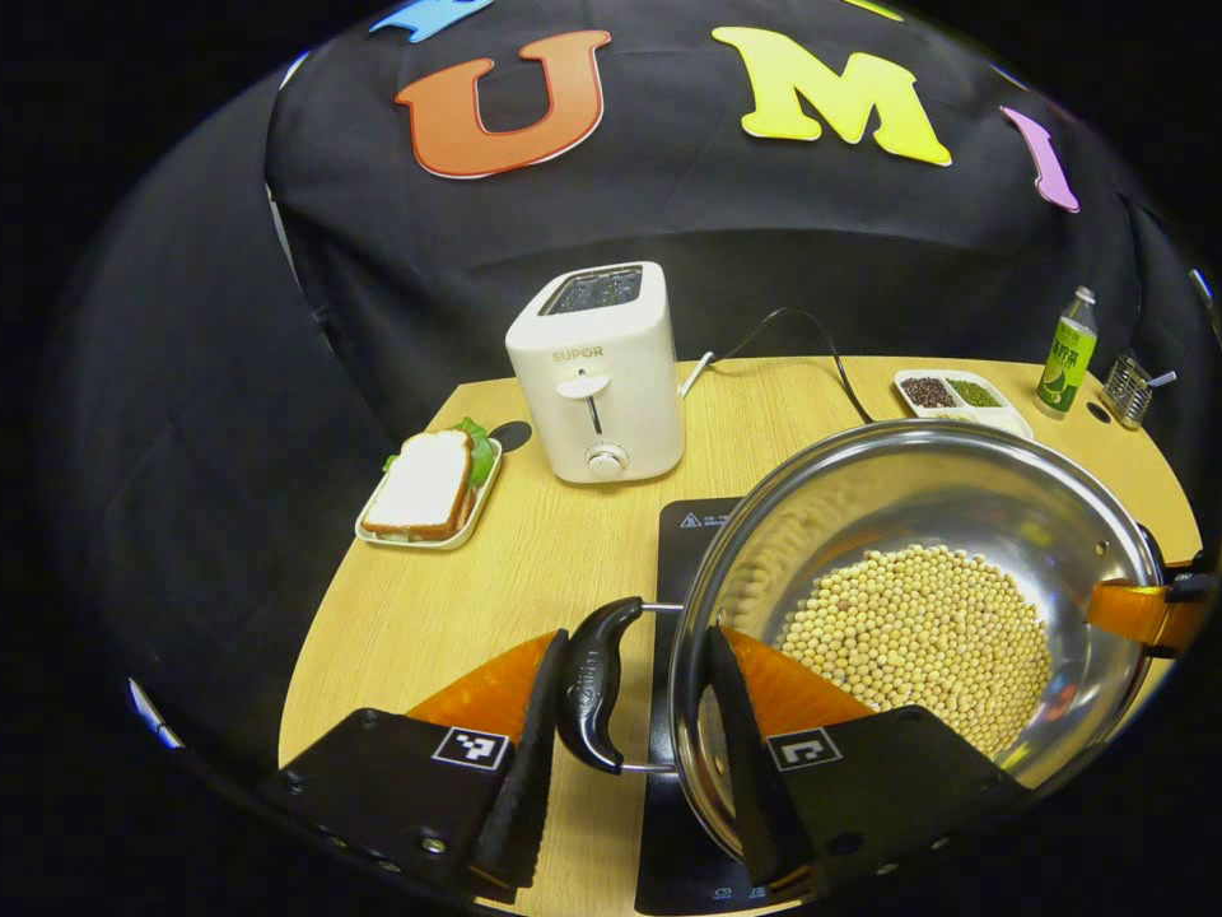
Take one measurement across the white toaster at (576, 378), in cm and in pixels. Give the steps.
Actual span ≈ 11.2 cm
Endpoints: (521, 387), (674, 364)
Span in pixels = √((674 - 521)² + (387 - 364)²) = 155 px
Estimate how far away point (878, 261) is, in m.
0.440
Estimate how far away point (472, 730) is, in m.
0.071
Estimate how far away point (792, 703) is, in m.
0.083
